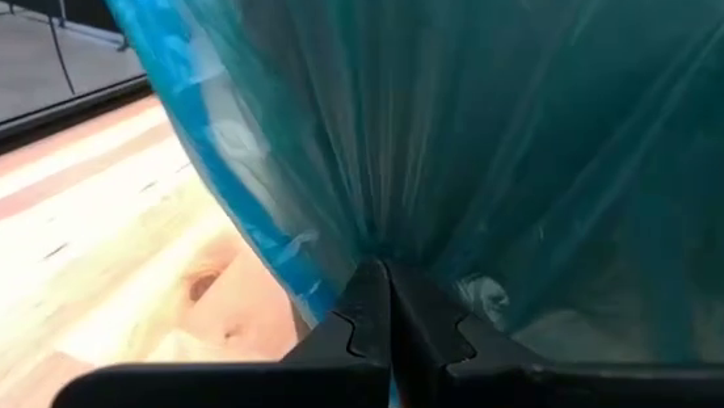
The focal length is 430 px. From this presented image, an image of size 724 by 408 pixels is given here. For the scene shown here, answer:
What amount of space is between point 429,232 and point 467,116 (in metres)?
0.031

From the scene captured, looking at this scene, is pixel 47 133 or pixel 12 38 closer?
pixel 47 133

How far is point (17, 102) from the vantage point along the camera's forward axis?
7.363 feet

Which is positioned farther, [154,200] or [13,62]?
[13,62]

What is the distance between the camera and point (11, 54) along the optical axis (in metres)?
2.773

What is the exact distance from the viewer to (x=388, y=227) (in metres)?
0.111

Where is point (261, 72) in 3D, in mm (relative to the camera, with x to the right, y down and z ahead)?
(-25, -33, 106)

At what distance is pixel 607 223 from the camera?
11.1cm

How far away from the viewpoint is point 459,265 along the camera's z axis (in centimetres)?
11.6

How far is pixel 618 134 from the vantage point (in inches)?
4.08

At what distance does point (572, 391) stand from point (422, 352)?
3.4 centimetres

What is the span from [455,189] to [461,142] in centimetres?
1.2

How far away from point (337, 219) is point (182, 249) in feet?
0.715

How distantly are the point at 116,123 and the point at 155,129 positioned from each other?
3.9cm

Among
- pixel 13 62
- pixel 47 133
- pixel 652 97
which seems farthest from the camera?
pixel 13 62

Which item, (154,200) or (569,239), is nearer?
(569,239)

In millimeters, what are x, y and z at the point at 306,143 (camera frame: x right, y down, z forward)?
(-14, -15, 108)

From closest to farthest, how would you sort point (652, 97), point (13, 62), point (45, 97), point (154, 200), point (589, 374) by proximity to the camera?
point (589, 374) → point (652, 97) → point (154, 200) → point (45, 97) → point (13, 62)

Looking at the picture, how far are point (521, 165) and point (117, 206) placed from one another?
312 millimetres

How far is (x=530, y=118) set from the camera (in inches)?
4.06

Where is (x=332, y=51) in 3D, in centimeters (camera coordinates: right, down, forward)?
(-0.7, -3.6, 10.0)

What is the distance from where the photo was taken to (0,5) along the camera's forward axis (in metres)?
3.176

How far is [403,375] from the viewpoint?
0.081 metres
